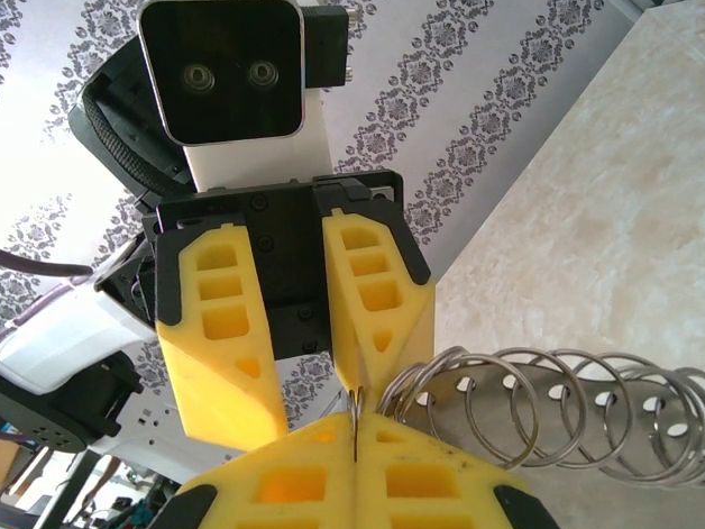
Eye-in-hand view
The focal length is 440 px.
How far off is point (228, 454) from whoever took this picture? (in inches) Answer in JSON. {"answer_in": 19.5}
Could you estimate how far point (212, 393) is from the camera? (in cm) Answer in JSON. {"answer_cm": 10.1}
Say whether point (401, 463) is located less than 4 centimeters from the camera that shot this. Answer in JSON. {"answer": false}
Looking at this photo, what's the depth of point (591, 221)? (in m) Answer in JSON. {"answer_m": 0.465}
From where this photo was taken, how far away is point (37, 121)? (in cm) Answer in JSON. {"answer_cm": 65.8}
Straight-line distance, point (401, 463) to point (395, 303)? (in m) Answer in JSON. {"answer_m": 0.057}
